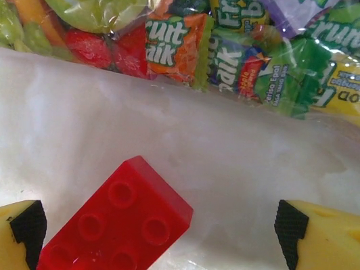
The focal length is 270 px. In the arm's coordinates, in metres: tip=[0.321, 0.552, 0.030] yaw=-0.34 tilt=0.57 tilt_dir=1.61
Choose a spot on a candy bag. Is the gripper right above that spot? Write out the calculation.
Candy bag: pixel (166, 23)
Going straight down, the gripper lands at: (161, 213)
Gap right in the picture ≈ 0.006 m
Gap up in the picture ≈ 0.062 m
Picture right, in the arm's axes = (cos(yaw), sin(yaw)) = (cos(-0.34), sin(-0.34)) = (0.943, -0.333)
Picture up, in the arm's axes = (-sin(yaw), cos(yaw)) = (0.333, 0.943)
Move = gap right × picture right + gap up × picture up = 0.006 × (0.943, -0.333) + 0.062 × (0.333, 0.943) = (0.026, 0.056) m
Target = tip + move = (0.321, 0.552) + (0.026, 0.056) = (0.347, 0.608) m
Distance to move = √(0.026² + 0.056²) = 0.062 m
Lined up (within 0.02 m)? 0.062 ≥ 0.02, so no
